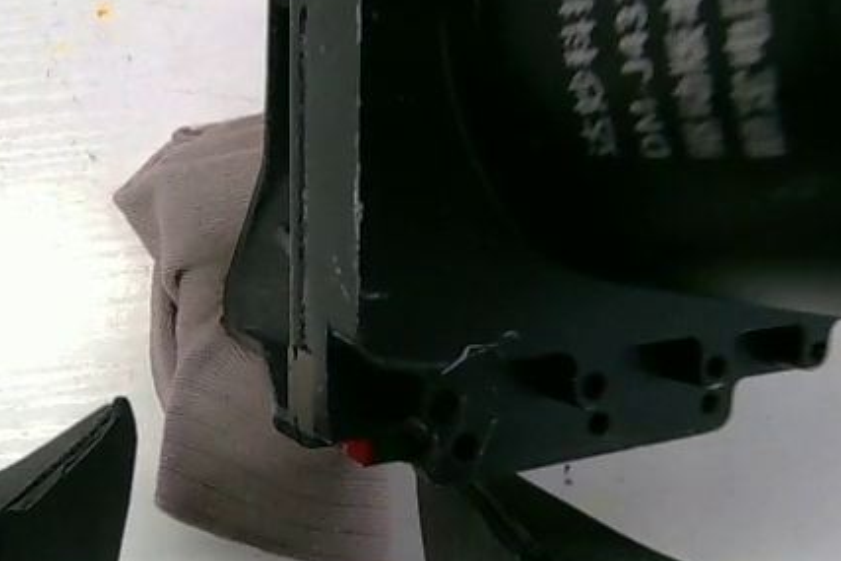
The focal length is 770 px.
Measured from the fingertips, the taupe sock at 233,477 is 1 inch away.
